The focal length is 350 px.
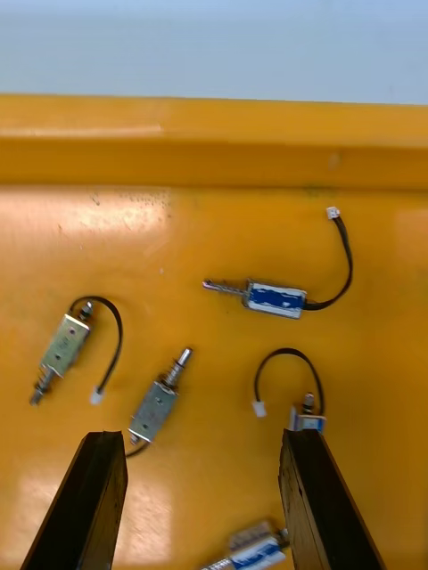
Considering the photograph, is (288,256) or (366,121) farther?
(288,256)

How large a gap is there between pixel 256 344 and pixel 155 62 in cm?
16.1

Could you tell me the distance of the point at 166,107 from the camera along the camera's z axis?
0.120 metres

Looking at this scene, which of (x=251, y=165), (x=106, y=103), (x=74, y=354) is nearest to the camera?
(x=106, y=103)

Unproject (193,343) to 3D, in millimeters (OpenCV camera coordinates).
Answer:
(-6, 37, 193)

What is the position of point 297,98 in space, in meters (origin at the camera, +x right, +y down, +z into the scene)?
(0.049, -0.096, 0.187)

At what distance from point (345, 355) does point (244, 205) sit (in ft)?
0.333

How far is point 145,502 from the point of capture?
19.8 cm

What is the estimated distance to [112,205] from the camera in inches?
7.35

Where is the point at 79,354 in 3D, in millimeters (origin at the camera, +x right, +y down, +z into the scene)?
(-69, 43, 191)

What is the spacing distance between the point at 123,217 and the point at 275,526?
0.647 feet

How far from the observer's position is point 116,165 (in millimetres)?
150

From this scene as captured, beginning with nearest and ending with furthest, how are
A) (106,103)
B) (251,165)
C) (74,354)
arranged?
(106,103), (251,165), (74,354)

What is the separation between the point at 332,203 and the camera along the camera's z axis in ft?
0.626

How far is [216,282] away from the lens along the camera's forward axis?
0.191 meters

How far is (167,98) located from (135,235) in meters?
0.083

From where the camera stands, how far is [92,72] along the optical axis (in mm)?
182

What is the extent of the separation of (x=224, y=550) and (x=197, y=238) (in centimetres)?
18.2

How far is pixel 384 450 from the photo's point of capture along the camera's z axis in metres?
0.201

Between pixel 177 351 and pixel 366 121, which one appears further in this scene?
pixel 177 351

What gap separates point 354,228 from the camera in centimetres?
19.2

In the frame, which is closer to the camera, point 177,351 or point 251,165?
point 251,165

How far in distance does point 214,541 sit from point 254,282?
0.154m
